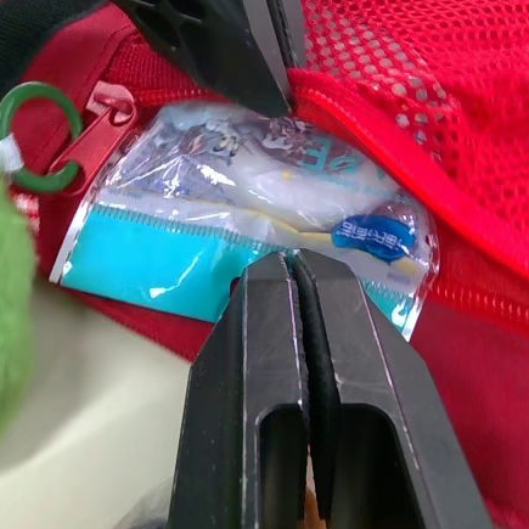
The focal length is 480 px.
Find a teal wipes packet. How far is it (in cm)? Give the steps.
Location: (220, 187)
Edges: (92, 185), (437, 261)
Apparent size = √((437 − 92)² + (261 − 185)²) = 353 px
Physical size ≈ 7.9 cm
Depth = focal length × physical size / apparent size = 480 × 7.9 / 353 = 10.7 cm
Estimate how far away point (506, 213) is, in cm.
10.4
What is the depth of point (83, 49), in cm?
12.8
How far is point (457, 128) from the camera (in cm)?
10.6
